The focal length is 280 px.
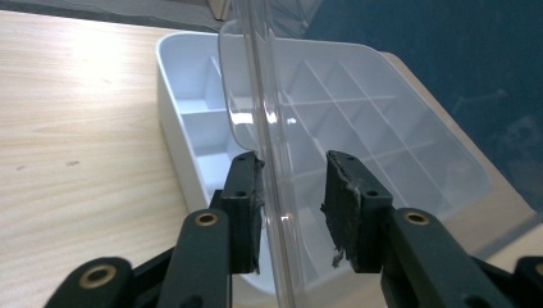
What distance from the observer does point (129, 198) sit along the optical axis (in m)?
0.231

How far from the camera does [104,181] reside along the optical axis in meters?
0.231

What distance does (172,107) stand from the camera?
211mm

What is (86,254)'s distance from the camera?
7.72 inches

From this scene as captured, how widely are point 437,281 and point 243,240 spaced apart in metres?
0.046

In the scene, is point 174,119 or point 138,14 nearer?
point 174,119

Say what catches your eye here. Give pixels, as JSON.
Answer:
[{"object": "clear plastic hinged lid", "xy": [359, 122]}]

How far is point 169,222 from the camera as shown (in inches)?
9.12

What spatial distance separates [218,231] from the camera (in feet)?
0.218

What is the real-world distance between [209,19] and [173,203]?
1471mm

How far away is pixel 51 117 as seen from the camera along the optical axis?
245 mm

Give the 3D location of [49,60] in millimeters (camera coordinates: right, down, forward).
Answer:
(-223, -93, 278)

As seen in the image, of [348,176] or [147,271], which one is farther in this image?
[348,176]

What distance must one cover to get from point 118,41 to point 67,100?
111 millimetres

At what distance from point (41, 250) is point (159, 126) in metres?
0.141

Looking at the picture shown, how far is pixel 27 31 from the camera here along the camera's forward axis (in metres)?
0.288

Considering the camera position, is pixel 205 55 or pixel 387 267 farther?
pixel 205 55

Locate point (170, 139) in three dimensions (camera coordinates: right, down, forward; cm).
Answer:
(-8.9, -1.3, 24.8)
